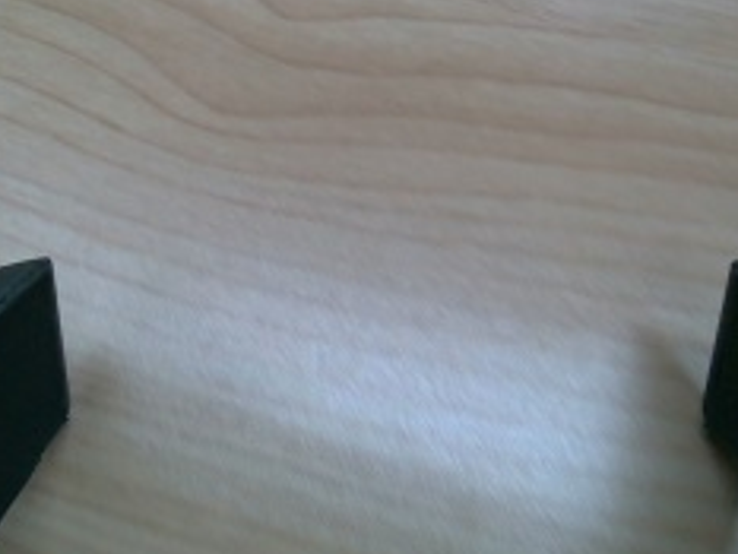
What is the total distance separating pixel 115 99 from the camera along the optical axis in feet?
0.39

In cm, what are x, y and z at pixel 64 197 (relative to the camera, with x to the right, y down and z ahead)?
(-5.1, -1.3, 11.1)

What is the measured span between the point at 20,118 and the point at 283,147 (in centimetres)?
4.7

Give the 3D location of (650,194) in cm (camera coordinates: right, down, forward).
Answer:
(4.7, -1.4, 11.8)

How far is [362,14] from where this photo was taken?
0.426 feet

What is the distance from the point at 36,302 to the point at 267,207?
4.4cm

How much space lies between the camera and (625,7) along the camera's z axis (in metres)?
0.13

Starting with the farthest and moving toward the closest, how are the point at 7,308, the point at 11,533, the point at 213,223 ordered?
1. the point at 213,223
2. the point at 11,533
3. the point at 7,308

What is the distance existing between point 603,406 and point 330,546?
44 mm

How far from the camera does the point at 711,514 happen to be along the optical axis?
9.8cm

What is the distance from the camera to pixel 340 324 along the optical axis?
0.10 meters

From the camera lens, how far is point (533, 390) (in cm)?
10.3

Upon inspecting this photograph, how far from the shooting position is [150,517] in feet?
0.30

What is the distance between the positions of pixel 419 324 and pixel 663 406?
0.04 m

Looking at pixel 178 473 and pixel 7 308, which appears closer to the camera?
pixel 7 308

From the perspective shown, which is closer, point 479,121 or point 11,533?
point 11,533

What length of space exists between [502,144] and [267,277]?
0.153 ft

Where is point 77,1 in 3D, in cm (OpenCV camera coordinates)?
(-5.7, -5.4, 12.8)

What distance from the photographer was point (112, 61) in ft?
0.40

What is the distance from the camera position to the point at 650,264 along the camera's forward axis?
113 millimetres

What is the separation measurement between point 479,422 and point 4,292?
6.5 centimetres

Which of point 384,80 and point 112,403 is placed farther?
point 384,80

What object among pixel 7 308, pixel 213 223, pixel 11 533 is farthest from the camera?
pixel 213 223
